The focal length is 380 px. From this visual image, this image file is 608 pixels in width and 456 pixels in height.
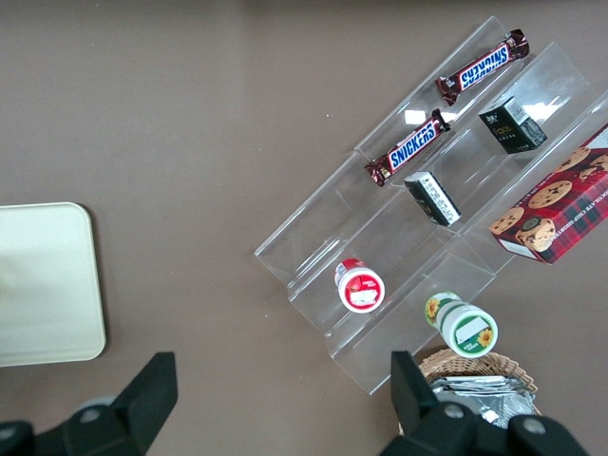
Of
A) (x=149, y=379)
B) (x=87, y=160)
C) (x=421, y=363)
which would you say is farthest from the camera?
(x=421, y=363)

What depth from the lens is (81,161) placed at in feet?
1.886

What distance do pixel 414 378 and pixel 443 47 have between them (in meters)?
0.587

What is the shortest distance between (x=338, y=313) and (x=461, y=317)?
22.7cm

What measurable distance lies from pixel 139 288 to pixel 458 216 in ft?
1.599

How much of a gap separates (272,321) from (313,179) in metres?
0.241

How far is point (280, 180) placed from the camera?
1.943 feet

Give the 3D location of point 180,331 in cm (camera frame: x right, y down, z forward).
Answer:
(-20.9, 17.2, 61.4)

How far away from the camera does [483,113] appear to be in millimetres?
495

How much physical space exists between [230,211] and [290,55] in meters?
0.254

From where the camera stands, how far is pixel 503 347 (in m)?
0.628

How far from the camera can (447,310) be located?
1.405ft

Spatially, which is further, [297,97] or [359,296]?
[297,97]

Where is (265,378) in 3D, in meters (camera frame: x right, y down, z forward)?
(-0.074, 0.255, 0.628)

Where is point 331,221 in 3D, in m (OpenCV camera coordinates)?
(0.034, -0.005, 0.599)

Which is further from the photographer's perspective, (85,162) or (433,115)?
(85,162)

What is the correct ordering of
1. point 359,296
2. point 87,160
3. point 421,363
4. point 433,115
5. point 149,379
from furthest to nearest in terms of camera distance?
1. point 421,363
2. point 87,160
3. point 433,115
4. point 359,296
5. point 149,379

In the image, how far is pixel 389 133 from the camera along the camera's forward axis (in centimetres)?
58.7

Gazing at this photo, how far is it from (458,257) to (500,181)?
158 millimetres

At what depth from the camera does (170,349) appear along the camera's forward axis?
647mm

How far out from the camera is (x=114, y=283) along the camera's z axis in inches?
23.64

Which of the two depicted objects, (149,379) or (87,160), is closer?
(149,379)

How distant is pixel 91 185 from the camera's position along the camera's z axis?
0.580 m
